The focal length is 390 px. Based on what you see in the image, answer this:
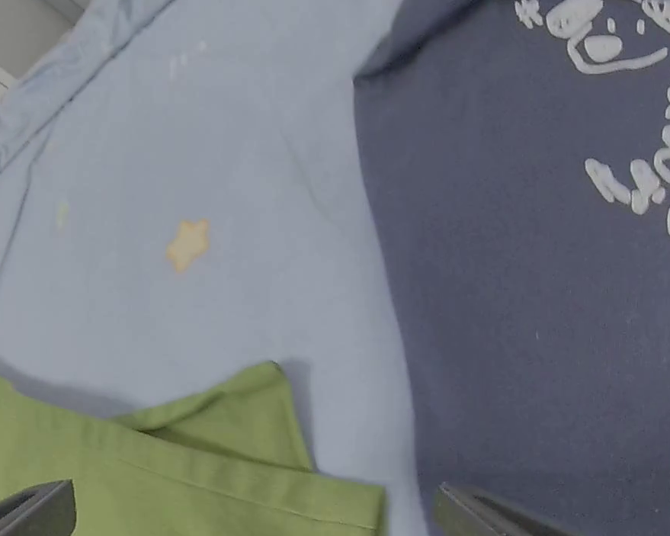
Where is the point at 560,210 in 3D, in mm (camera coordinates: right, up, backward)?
(80, 20, -134)

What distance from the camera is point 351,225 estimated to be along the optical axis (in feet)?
0.570

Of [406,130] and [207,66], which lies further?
[207,66]

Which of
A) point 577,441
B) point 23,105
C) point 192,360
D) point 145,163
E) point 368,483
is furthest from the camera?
point 23,105

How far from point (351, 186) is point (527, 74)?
9.6 centimetres

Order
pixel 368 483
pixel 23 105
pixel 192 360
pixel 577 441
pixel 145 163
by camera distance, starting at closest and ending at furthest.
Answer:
pixel 577 441 < pixel 368 483 < pixel 192 360 < pixel 145 163 < pixel 23 105

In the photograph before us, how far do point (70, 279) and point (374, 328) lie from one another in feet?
0.842

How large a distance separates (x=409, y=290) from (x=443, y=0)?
15.4 cm

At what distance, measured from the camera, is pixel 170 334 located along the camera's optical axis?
0.633 ft

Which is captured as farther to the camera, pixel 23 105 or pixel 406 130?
pixel 23 105

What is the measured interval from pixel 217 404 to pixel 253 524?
53 millimetres

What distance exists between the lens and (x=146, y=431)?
159 mm

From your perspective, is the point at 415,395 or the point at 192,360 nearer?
the point at 415,395

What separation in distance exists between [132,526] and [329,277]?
13.6 cm

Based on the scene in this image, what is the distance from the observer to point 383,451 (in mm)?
124

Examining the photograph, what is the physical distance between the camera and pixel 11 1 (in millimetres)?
966

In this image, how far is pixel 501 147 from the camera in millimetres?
155

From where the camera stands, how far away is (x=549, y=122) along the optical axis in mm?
152

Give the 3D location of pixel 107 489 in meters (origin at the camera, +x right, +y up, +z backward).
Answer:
(-0.099, -0.100, -0.142)

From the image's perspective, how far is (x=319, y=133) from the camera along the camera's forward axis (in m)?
0.210

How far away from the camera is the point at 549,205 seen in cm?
13.6

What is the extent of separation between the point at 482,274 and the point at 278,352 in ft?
0.275

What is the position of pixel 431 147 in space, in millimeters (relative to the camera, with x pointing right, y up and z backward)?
(42, 51, -169)
